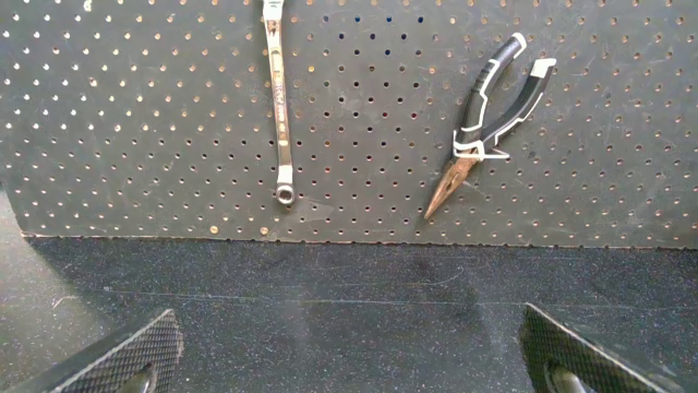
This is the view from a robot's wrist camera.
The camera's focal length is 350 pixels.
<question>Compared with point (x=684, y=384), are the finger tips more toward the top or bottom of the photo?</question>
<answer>top</answer>
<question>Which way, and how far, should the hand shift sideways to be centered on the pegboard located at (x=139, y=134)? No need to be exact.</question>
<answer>209 mm left</answer>
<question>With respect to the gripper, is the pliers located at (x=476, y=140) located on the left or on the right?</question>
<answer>right</answer>
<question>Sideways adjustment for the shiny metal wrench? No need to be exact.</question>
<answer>68 mm left</answer>
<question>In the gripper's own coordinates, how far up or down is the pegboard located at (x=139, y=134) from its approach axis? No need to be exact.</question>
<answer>22 mm down</answer>
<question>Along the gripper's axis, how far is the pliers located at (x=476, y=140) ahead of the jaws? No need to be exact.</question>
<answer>around 233 mm</answer>
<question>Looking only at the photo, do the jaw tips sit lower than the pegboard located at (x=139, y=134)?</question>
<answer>yes</answer>
